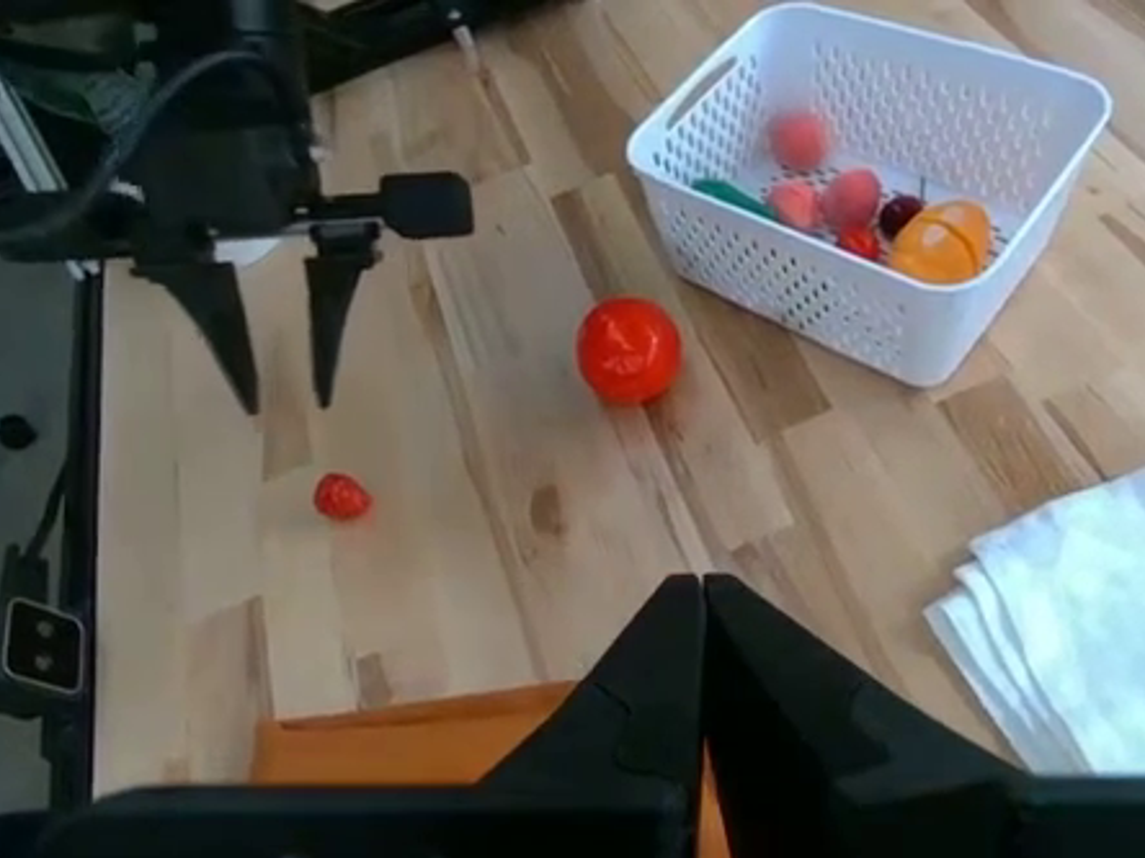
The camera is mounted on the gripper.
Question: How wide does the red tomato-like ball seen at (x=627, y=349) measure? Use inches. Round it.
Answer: 2 inches

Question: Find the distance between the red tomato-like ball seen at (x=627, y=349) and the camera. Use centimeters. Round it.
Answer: 42 centimeters

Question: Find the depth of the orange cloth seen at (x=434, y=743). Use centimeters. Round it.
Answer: 36 centimeters

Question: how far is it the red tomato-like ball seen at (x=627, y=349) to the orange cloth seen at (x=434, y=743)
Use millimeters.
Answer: 206 millimeters

